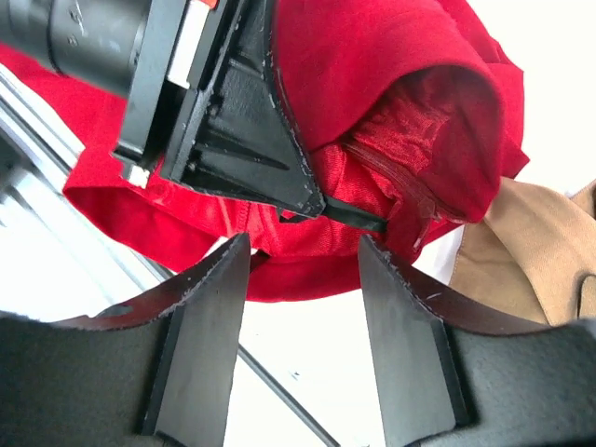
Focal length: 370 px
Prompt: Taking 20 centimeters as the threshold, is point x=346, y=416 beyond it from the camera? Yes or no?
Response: Yes.

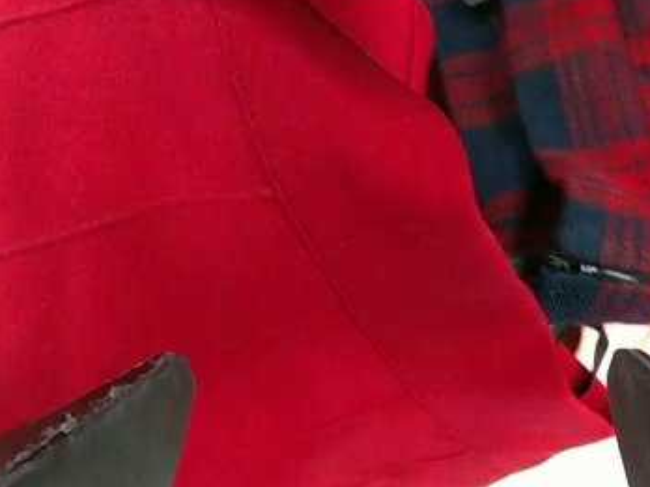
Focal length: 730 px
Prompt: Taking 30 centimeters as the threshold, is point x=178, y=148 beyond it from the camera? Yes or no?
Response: No.

